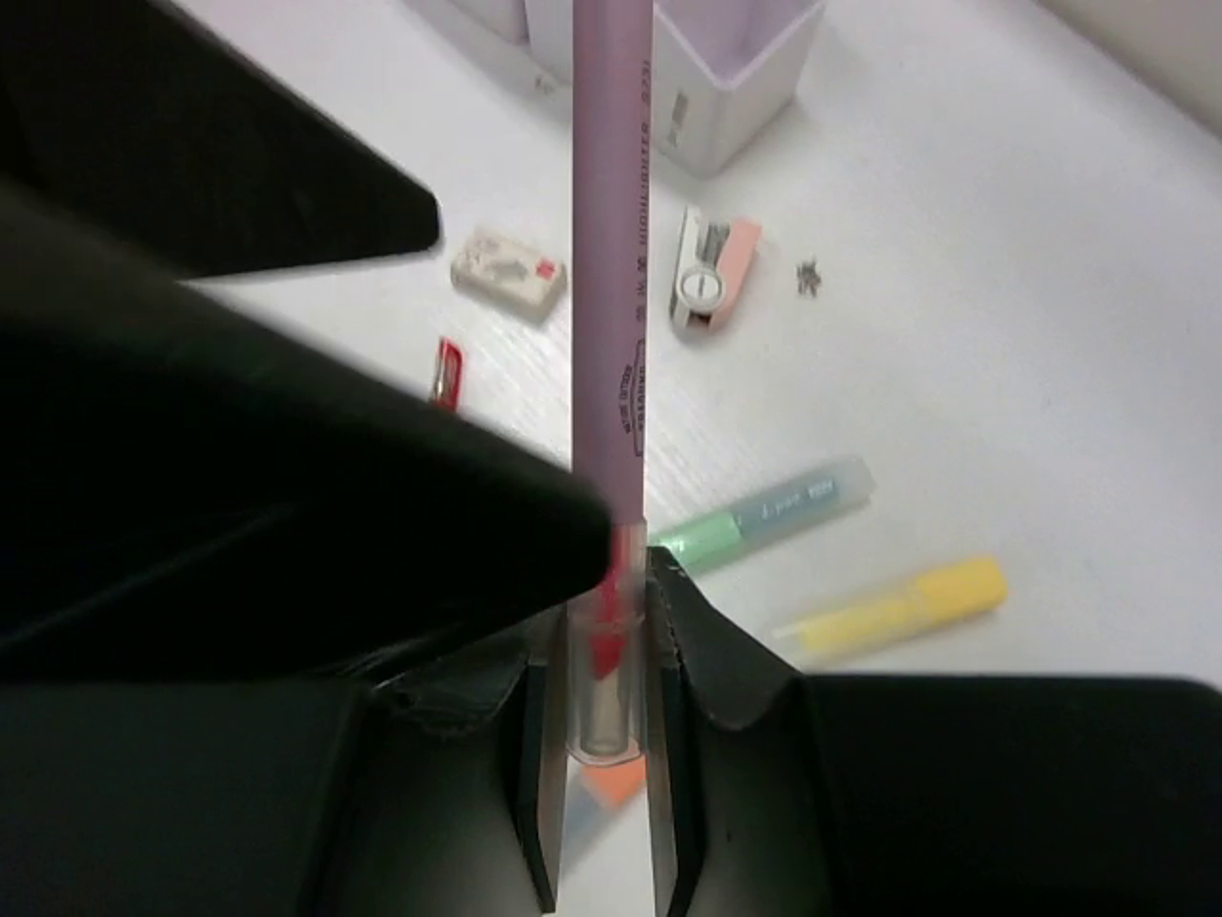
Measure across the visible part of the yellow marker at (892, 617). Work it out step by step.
Real span: about 2.4 cm
Edge pixels: (883, 590), (900, 640)
Span in pixels = sqrt((900 - 883)^2 + (640 - 590)^2) = 53 px
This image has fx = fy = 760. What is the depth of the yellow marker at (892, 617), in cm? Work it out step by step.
Distance = focal length * real span / span in pixels = 760 * 2.4 / 53 = 34.4 cm
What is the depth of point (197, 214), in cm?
13.6
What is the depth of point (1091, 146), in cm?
43.9
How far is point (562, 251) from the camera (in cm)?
41.3
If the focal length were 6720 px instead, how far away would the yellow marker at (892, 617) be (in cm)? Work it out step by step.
Distance = focal length * real span / span in pixels = 6720 * 2.4 / 53 = 304.3 cm
